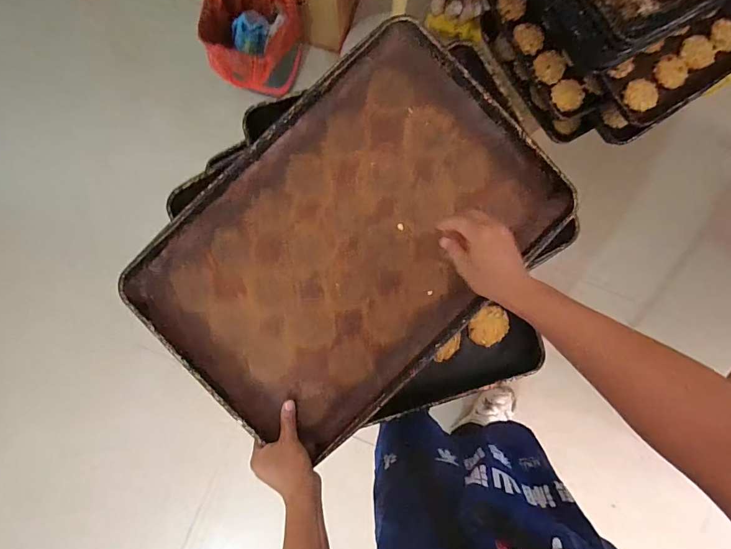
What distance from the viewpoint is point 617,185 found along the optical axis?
135.5cm

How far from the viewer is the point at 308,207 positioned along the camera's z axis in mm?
629

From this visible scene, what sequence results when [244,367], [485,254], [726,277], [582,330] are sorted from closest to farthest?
[582,330]
[485,254]
[244,367]
[726,277]

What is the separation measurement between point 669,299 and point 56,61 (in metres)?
2.49

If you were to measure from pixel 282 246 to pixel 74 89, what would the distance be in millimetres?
1643

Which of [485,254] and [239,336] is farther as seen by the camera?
[239,336]

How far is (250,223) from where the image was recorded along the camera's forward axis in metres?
0.62

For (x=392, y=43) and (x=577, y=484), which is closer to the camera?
(x=392, y=43)

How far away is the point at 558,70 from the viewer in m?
0.94

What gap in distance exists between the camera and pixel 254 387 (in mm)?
625

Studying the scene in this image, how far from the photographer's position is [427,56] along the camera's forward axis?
0.60 m

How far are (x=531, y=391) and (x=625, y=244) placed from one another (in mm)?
638

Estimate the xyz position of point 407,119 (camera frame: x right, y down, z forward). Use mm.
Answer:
(65, -242, 615)

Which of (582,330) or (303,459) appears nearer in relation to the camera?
(582,330)

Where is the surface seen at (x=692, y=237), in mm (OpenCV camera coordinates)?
(1122, -128, 1348)

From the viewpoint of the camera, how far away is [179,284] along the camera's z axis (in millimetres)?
618

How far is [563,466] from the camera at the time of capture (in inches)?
56.72

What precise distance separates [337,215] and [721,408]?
1.637 ft

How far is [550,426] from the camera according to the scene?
1482 mm

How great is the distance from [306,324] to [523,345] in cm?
39.0

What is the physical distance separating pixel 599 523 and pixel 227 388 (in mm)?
1421

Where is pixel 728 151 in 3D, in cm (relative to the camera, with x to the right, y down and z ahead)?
(130.3, -44.3, 140.4)

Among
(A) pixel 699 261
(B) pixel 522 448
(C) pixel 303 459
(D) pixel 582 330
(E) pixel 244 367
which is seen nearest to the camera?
(D) pixel 582 330
